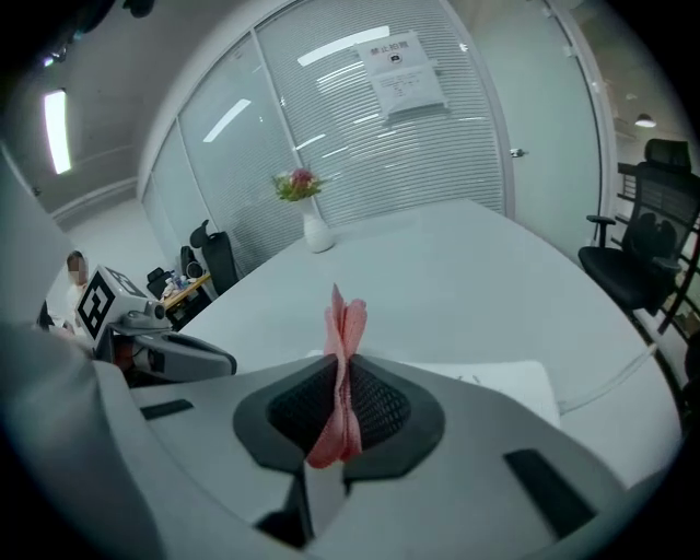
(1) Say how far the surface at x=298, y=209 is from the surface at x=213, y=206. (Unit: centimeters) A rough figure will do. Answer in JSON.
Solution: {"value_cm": 99}
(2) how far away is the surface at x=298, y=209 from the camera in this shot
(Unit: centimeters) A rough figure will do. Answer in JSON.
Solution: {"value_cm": 109}
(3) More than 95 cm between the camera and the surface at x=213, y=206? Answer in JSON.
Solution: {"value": true}
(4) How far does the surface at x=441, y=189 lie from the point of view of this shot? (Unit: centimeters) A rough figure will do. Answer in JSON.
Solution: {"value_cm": 76}
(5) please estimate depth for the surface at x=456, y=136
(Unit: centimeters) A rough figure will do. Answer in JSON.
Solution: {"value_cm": 60}
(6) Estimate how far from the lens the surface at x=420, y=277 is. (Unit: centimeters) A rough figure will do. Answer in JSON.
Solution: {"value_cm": 29}
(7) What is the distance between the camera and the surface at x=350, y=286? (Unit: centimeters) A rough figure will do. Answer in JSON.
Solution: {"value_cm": 34}
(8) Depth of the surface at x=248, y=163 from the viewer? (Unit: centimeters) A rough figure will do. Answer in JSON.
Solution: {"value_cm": 99}
